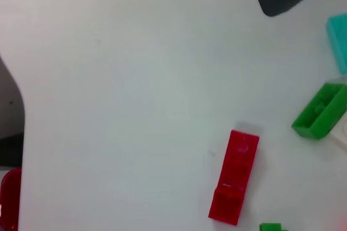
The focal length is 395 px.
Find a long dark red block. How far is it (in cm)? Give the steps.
Pixel: (234, 177)
Edge pixels: (222, 221), (245, 133)
Apparent span = sqrt((245 - 222)^2 + (221 - 133)^2) = 91 px
True span ≈ 4.9 cm
Depth = focal length * true span / apparent span = 395 * 4.9 / 91 = 21.3 cm
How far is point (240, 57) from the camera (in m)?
0.235
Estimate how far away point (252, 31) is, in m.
0.238
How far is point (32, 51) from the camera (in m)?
0.247
